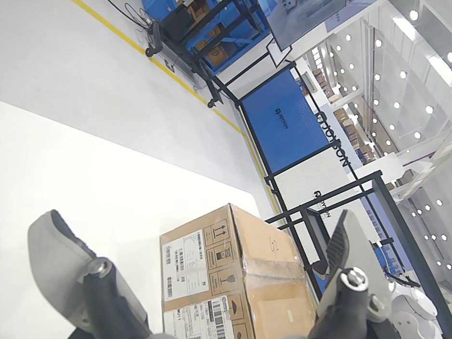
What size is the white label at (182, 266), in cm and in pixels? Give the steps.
True size ≈ 9.7 cm
Opposite edges: (180, 238), (186, 296)
Size in the image = √((186 − 180)² + (296 − 238)²) = 58 px
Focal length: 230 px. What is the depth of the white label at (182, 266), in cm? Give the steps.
Depth = focal length × true size ÷ size in the image = 230 × 9.7 ÷ 58 = 38.5 cm
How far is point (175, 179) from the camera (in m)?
0.563
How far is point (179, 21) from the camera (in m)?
2.140
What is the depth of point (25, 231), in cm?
25.7
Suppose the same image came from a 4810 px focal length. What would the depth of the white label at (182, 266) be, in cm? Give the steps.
Depth = focal length × true size ÷ size in the image = 4810 × 9.7 ÷ 58 = 804.4 cm
